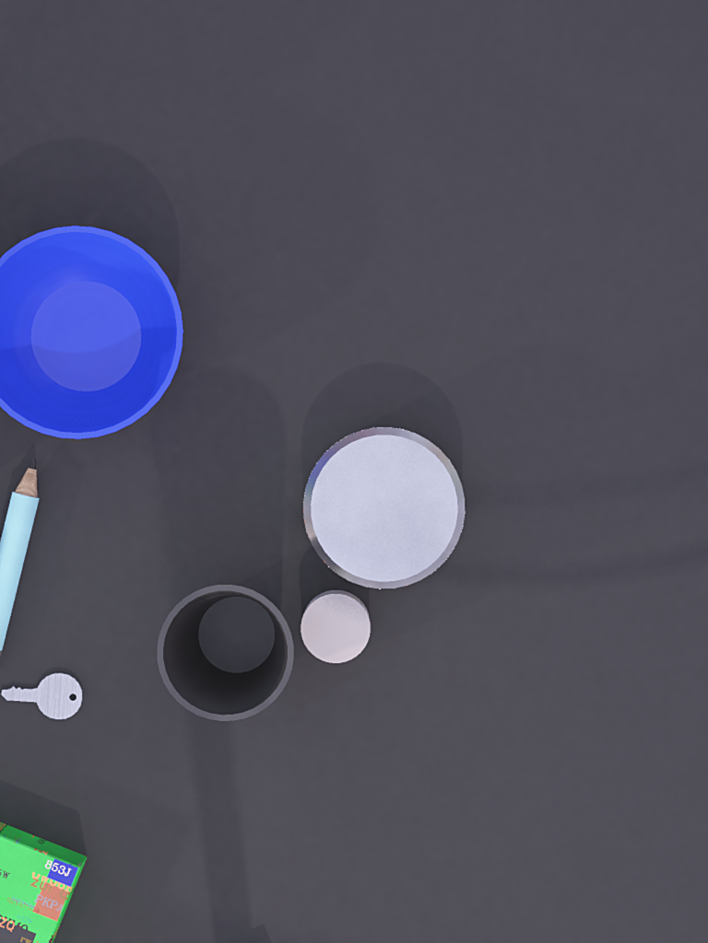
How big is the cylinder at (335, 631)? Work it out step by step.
Real span ~ 3.8 cm
Edges: (335, 590), (335, 662)
Apparent span = 662 - 590 = 72 px
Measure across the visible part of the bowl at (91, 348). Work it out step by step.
Real span ~ 10.9 cm
Edges: (91, 227), (91, 436)
Apparent span = 436 - 227 = 209 px
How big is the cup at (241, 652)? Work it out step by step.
Real span ~ 6.7 cm
Edges: (157, 652), (293, 652)
Apparent span = 293 - 157 = 136 px
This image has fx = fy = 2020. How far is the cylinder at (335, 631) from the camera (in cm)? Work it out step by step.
Depth = focal length * real span / apparent span = 2020 * 3.8 / 72 = 106.6 cm
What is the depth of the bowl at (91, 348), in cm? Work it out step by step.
Depth = focal length * real span / apparent span = 2020 * 10.9 / 209 = 105.3 cm
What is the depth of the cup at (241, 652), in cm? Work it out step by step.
Depth = focal length * real span / apparent span = 2020 * 6.7 / 136 = 99.5 cm
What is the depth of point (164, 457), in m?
1.089
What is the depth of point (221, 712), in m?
0.998
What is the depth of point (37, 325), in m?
1.084
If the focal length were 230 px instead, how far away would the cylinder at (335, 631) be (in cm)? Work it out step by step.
Depth = focal length * real span / apparent span = 230 * 3.8 / 72 = 12.1 cm
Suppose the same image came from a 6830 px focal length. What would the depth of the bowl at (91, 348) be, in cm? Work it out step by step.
Depth = focal length * real span / apparent span = 6830 * 10.9 / 209 = 356.2 cm
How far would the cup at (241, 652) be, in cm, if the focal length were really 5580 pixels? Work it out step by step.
Depth = focal length * real span / apparent span = 5580 * 6.7 / 136 = 274.9 cm
